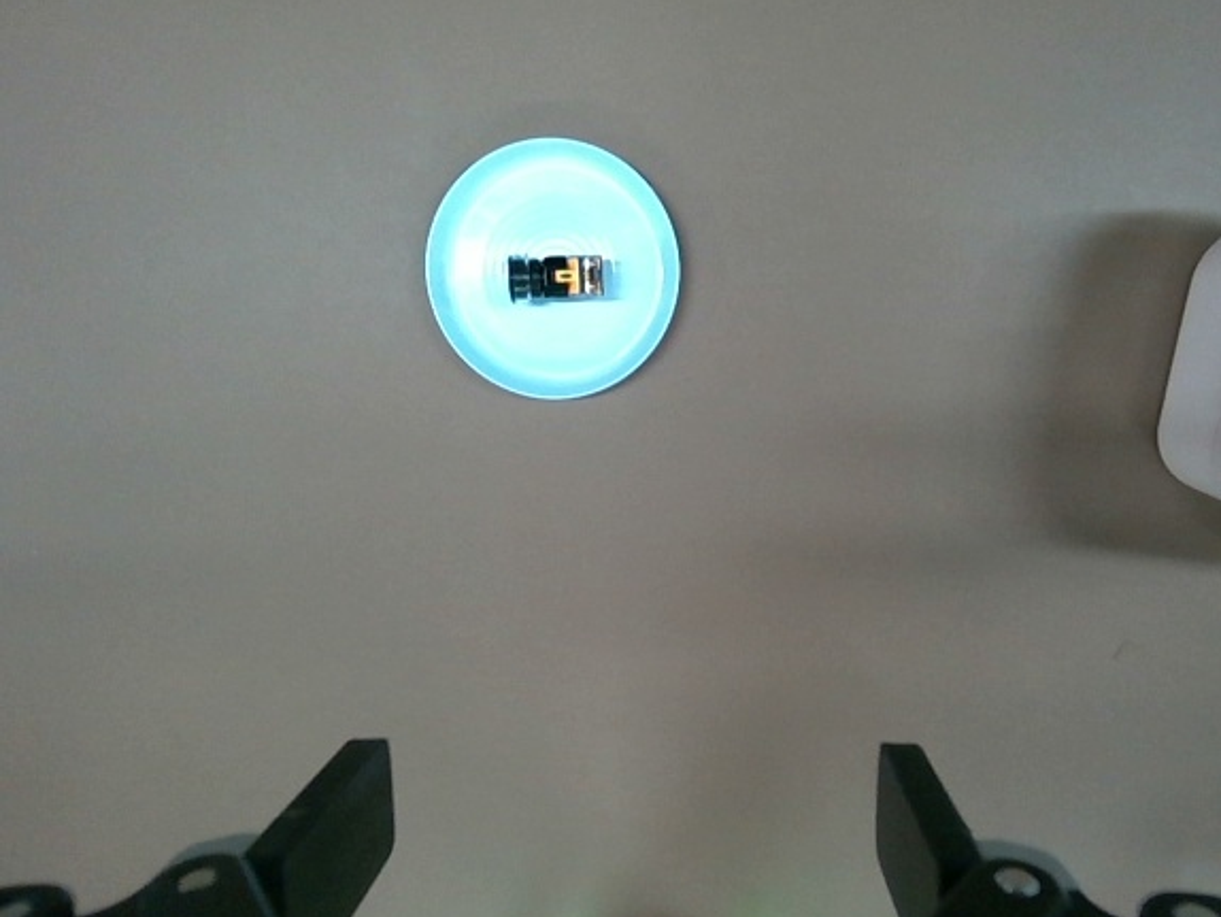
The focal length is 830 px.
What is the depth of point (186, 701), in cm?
68.7
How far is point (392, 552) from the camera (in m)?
0.659
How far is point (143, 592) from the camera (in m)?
0.670
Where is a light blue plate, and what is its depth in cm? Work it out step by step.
Location: (541, 196)
Edges: (553, 139), (553, 398)
Size in pixels = 398 - 139 = 259 px
Real size ≈ 18.5 cm
Distance = focal length · real size / size in pixels = 830 · 18.5 / 259 = 59.3 cm
